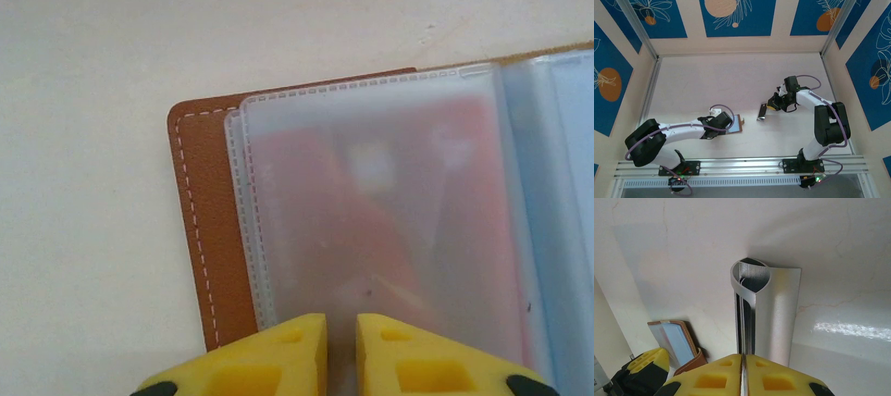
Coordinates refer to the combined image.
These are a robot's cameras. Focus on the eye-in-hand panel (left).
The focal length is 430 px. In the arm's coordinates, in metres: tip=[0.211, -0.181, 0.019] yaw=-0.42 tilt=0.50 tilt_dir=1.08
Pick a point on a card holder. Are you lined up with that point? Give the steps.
Card holder: pixel (209, 242)
Where the gripper would land: (341, 334)
Error right in the image ≈ -0.029 m
Error up in the image ≈ 0.020 m
Image right, in the arm's axes = (cos(yaw), sin(yaw)) = (cos(-0.42), sin(-0.42)) = (0.913, -0.408)
Image up, in the arm's axes = (-sin(yaw), cos(yaw)) = (0.408, 0.913)
Move = error right × image right + error up × image up = -0.029 × (0.913, -0.408) + 0.020 × (0.408, 0.913) = (-0.018, 0.030) m
Goal = tip + move = (0.211, -0.181) + (-0.018, 0.030) = (0.193, -0.151) m
Distance to move = √((-0.018)² + 0.030²) = 0.035 m
Lined up (within 0.02 m)? 0.035 ≥ 0.02, so no
